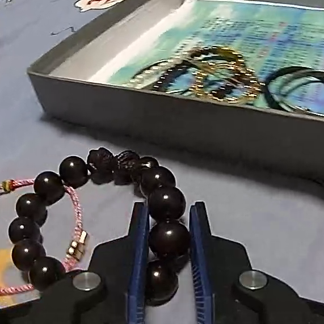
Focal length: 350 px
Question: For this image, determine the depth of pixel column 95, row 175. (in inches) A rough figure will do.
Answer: It's about 7 in away.

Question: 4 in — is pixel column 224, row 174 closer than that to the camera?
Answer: Nope.

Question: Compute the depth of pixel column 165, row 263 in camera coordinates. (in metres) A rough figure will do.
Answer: It's about 0.12 m away.

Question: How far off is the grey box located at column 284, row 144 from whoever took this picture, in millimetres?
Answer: Close to 129 mm.

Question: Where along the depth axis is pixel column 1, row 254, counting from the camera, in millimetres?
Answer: 148 mm, roughly.

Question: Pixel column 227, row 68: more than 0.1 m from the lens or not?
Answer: Yep.

